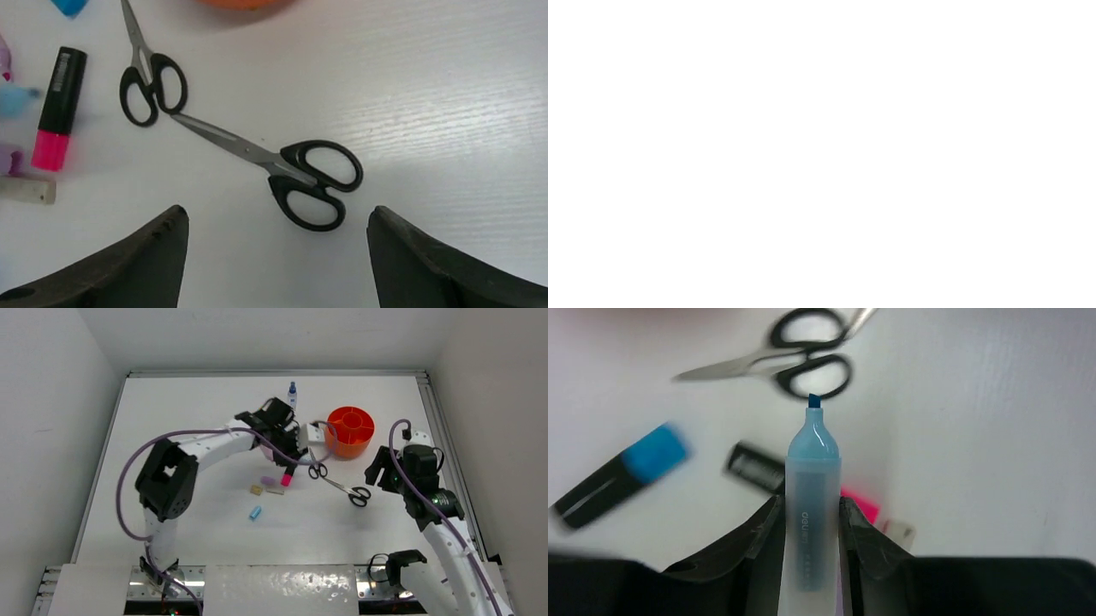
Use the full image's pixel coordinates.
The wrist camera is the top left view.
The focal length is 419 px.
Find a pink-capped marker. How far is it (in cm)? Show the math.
Position in the image: (55, 109)
Opposite edges: (45, 170), (74, 49)
Span in the image = sqrt((74 - 45)^2 + (170 - 49)^2) = 124 px
Physical span: about 10.3 cm
Distance from the camera = focal length * physical span / span in the image = 419 * 10.3 / 124 = 34.8 cm
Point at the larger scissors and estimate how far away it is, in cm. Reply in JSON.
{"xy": [308, 177], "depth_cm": 29.8}
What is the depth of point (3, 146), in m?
0.368
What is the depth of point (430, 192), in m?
0.283
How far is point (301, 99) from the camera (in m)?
0.305
